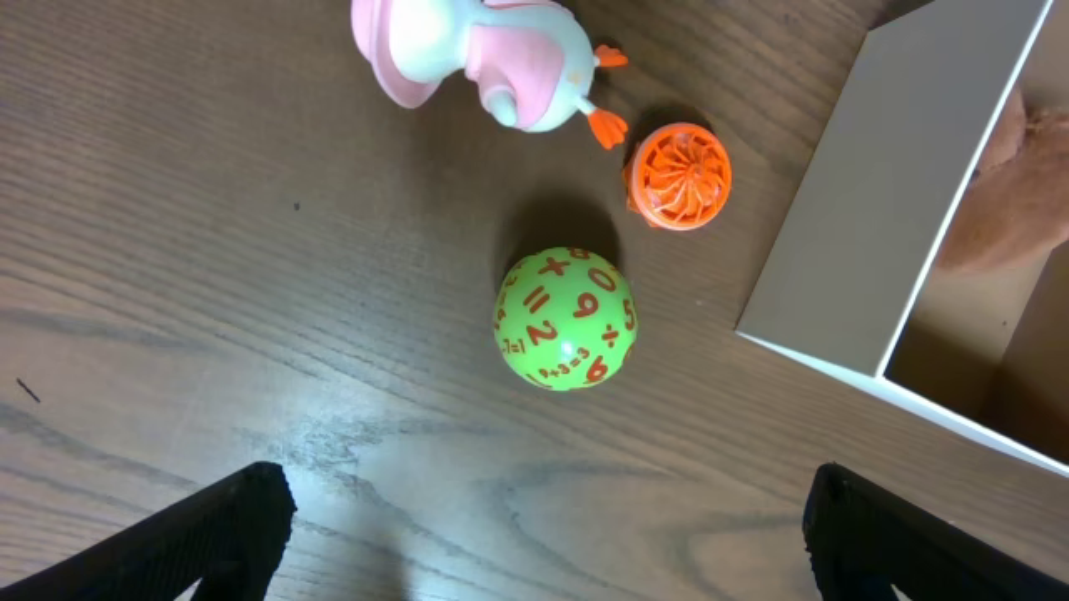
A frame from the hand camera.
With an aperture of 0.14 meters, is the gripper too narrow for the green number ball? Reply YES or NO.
NO

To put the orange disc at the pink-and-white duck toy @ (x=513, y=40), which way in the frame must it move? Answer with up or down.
up

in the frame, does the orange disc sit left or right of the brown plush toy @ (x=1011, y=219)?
left

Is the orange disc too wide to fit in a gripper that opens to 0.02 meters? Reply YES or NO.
YES

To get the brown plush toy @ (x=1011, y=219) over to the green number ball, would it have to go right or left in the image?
left

